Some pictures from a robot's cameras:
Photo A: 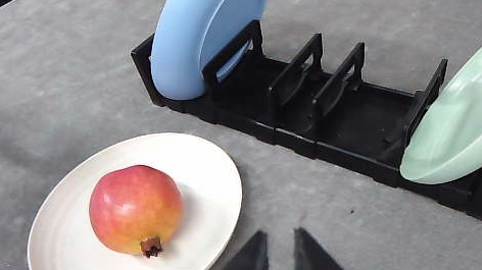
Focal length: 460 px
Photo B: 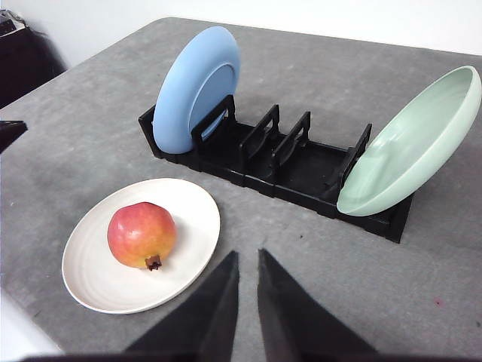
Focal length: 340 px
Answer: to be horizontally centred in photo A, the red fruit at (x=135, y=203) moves right.
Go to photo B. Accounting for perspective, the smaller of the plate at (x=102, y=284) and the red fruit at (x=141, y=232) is the red fruit.
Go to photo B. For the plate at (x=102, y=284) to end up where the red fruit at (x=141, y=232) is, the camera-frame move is 5.5 centimetres to the right, 6.8 centimetres up and 2.8 centimetres back.
